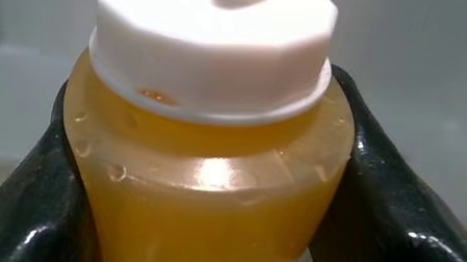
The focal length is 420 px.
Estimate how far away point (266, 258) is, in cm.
6.2
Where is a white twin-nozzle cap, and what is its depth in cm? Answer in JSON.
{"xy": [208, 38], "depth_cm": 5.3}
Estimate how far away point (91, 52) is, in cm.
6.5
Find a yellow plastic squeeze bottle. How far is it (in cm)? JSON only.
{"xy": [208, 123], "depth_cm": 5.6}
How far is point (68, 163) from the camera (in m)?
0.060
